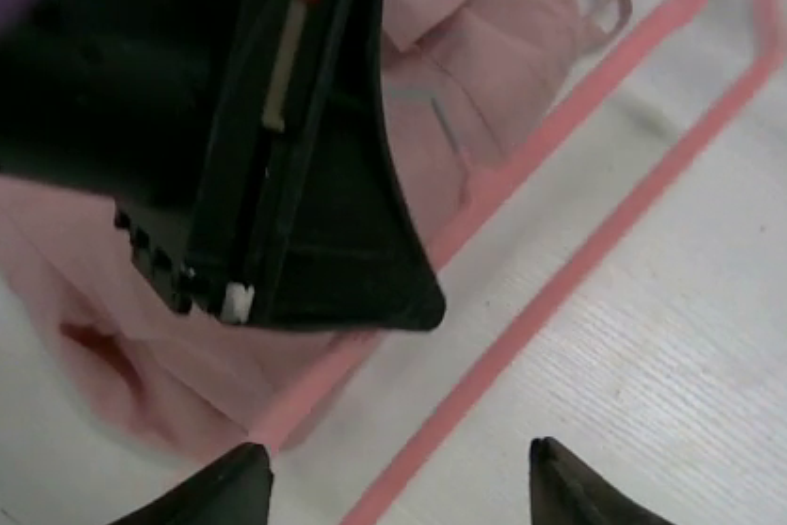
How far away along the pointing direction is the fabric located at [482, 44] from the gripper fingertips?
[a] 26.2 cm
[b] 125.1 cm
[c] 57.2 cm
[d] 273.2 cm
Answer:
a
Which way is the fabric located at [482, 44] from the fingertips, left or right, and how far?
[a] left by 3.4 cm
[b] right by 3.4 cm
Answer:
b
